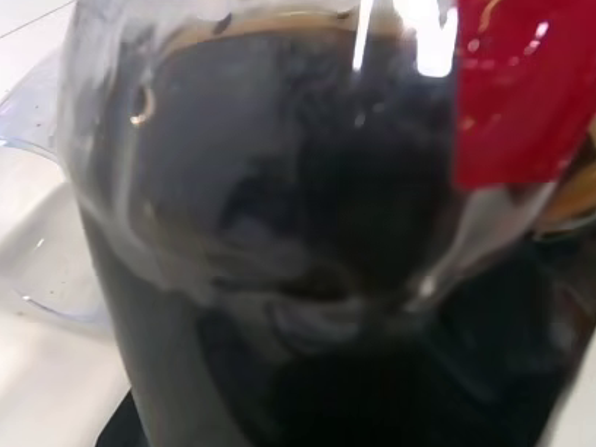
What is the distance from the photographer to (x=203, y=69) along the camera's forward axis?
0.115 meters

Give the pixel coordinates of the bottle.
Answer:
(360, 268)

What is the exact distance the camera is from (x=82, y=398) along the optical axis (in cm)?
14.0

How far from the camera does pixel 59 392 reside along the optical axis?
141 millimetres

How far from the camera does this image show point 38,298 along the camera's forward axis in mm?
163

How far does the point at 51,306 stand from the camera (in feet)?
0.530

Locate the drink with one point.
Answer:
(288, 196)

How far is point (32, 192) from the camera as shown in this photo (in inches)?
7.90

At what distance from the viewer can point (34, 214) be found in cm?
19.4
